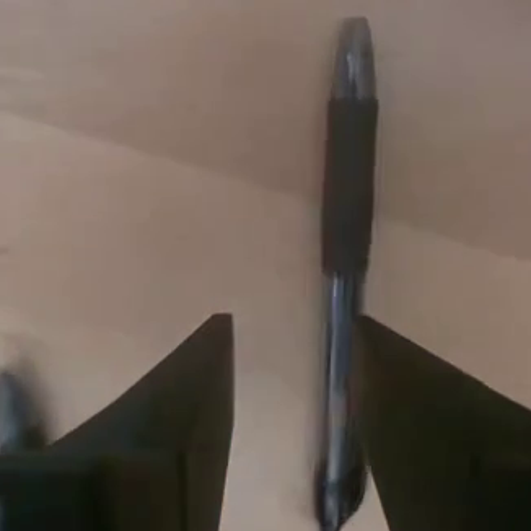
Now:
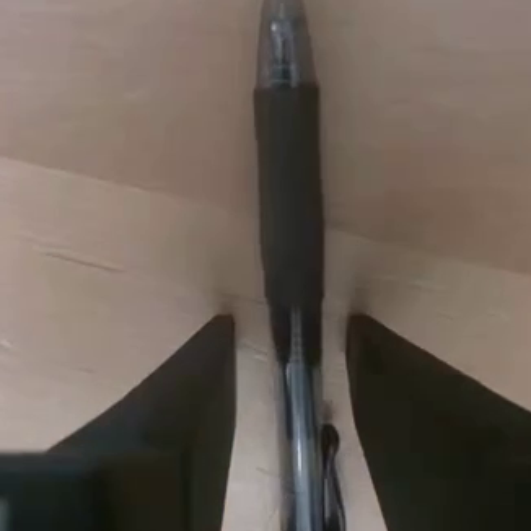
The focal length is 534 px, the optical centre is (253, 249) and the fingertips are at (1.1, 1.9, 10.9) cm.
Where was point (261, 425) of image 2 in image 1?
[303, 377]
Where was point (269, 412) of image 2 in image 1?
[311, 364]
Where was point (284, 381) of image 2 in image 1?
[327, 338]
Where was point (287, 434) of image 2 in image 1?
[326, 385]
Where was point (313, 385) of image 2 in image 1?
[351, 342]
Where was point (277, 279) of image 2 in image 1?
[331, 252]
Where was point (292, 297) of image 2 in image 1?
[345, 265]
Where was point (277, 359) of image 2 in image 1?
[323, 318]
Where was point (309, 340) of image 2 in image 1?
[355, 301]
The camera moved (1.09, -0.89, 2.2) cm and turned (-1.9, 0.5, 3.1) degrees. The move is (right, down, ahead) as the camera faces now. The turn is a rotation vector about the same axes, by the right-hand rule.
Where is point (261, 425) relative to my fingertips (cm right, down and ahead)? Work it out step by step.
Match in image 1: (303, 377)
Lens distortion: small
Corrected for the turn = (303, 377) rotated by (1.9, -0.5, -3.1) degrees = (304, 356)
Shift in y = 356 - 425 = -69 px
Pixels from centre = 356 - 249 = 107 px
Depth = (focal length * move down - pixels from centre * move ahead) / shift = (534 * (-0.89) - 107 * 2.2) / (-69) = (-475.26 - 235.4) / (-69) = -710.66 / (-69) = 10.3 cm
Right of the camera = (x - centre x) * depth / focal length = (261 - 253) * 10.3 / 534 = 0.2 cm
Down from the camera = (y - centre y) * depth / focal length = (425 - 249) * 10.3 / 534 = 3.4 cm
Offset = (right, down, depth) - fingertips = (0.2, 3.4, 10.3) - (1.1, 1.9, 10.9) = (-0.9, 1.5, -0.6) cm
Is that point where the fingertips would close? maybe
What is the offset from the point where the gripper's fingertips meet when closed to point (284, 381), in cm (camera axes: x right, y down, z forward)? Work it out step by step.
Match in image 1: (327, 338)
Lens distortion: small
Corrected for the turn = (327, 338) rotated by (1.9, -0.5, -3.1) degrees = (326, 316)
Shift in y = 316 - 381 = -65 px
Pixels from centre = 316 - 249 = 67 px
Depth = (focal length * move down - pixels from centre * move ahead) / shift = (534 * (-0.89) - 67 * 2.2) / (-65) = (-475.26 - 147.4) / (-65) = -622.66 / (-65) = 9.6 cm
Right of the camera = (x - centre x) * depth / focal length = (284 - 253) * 9.6 / 534 = 0.6 cm
Down from the camera = (y - centre y) * depth / focal length = (381 - 249) * 9.6 / 534 = 2.4 cm
Offset = (right, down, depth) - fingertips = (0.6, 2.4, 9.6) - (1.1, 1.9, 10.9) = (-0.5, 0.5, -1.3) cm
Is that point where the fingertips would close? yes
